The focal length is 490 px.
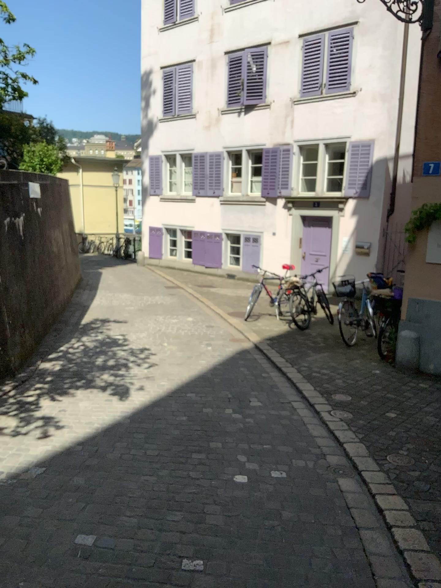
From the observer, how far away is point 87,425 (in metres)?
3.99

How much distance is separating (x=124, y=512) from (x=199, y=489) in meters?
0.51

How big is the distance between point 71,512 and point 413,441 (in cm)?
265

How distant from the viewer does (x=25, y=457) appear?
10.9 ft

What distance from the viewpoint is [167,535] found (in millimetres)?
2502

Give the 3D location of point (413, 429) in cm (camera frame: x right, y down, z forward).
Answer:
(162, 116, 414)

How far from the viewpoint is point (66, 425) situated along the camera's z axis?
3.97 metres

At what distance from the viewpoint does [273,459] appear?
351 centimetres

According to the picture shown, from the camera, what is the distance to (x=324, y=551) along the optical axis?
2.46 m

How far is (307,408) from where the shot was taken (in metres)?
4.64

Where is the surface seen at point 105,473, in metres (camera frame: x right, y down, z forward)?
(-0.74, 1.16, 3.14)

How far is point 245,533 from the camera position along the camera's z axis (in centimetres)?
257

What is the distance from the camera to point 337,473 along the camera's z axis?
10.9ft

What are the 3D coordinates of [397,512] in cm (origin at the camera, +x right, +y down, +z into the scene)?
(101, 126, 282)
